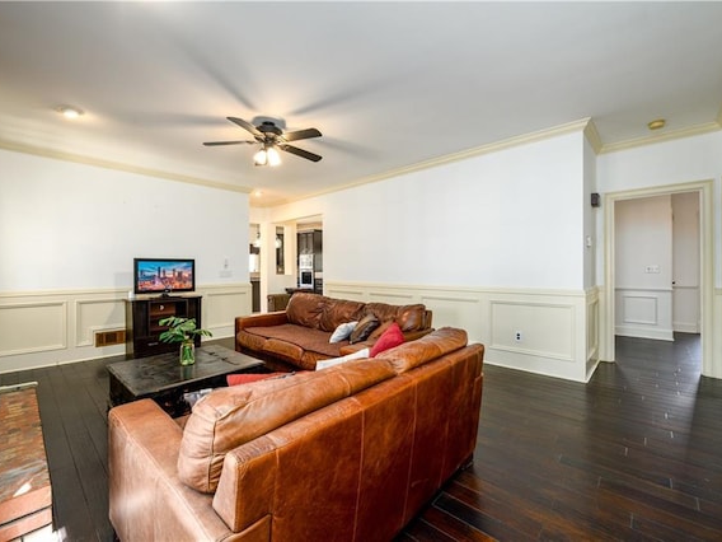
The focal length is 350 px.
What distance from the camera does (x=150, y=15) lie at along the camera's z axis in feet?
6.56

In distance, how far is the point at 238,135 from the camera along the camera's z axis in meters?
3.84

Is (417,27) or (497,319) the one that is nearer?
(417,27)

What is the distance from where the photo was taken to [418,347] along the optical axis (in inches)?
71.0

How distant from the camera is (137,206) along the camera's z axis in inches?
192

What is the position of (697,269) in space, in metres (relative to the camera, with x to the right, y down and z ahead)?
(5.80, -0.03, 6.23)

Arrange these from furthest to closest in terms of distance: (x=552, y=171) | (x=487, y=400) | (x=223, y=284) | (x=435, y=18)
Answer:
1. (x=223, y=284)
2. (x=552, y=171)
3. (x=487, y=400)
4. (x=435, y=18)

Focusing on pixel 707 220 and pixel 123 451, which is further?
pixel 707 220

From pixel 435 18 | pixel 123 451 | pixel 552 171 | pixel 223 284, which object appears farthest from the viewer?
pixel 223 284

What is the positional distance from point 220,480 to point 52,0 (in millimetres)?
2671

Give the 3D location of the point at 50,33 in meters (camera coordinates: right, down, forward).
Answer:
(-2.00, -1.52, 2.13)

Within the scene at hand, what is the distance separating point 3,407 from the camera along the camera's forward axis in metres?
2.48

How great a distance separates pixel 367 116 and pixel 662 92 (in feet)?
8.39

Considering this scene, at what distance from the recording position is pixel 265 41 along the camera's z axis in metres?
2.27

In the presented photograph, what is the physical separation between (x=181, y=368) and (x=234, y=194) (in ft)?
13.0

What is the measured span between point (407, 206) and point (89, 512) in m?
4.64

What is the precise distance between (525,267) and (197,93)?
3828 millimetres

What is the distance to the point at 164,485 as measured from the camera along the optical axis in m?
1.05

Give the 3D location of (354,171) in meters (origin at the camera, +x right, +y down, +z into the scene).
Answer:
(-0.12, -1.54, 5.33)

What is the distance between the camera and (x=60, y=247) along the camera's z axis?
423 centimetres

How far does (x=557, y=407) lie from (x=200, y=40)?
155 inches

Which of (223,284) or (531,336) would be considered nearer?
(531,336)

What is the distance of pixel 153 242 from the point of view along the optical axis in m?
5.02
